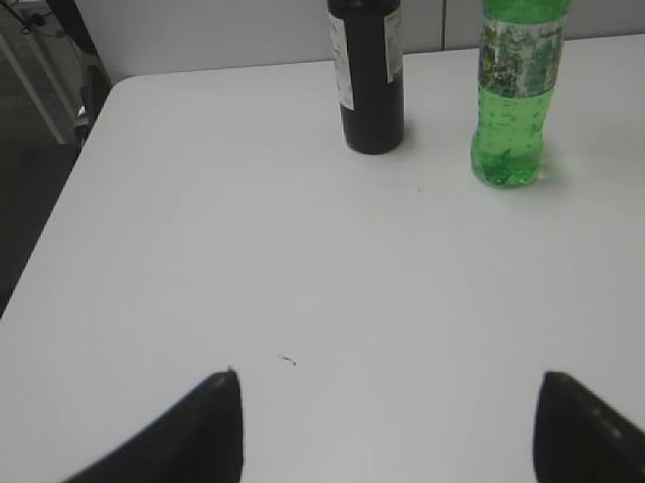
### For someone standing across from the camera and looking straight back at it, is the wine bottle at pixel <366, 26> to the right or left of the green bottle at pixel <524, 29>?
right

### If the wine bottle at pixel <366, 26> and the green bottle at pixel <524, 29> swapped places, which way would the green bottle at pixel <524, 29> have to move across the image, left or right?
left

